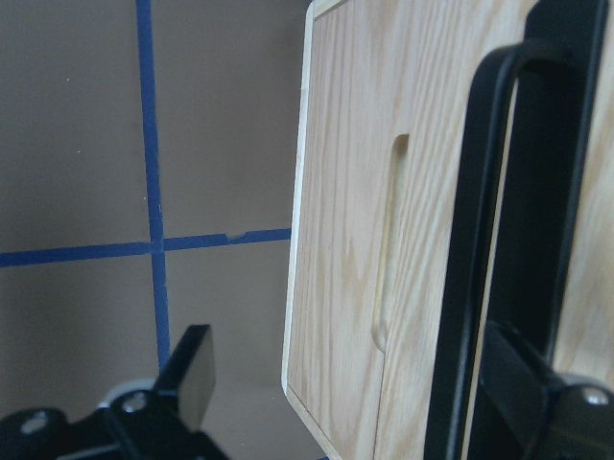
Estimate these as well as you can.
Query: Is the distance from the camera to point (249, 56) greater than the distance to the oblong notch located at (389, 241)?
Result: yep
Query: Please compute the straight-line distance between the oblong notch located at (389, 241) and point (318, 213). I need it in meters.
Result: 0.096 m
Query: Is point (80, 192) more in the foreground than point (580, 390)?
Result: nope
Query: Could you work out the distance between point (80, 192) and point (557, 108) in meters?
Result: 0.302 m
Query: What's the depth of point (318, 213) in this frame in meters?
Result: 0.338 m
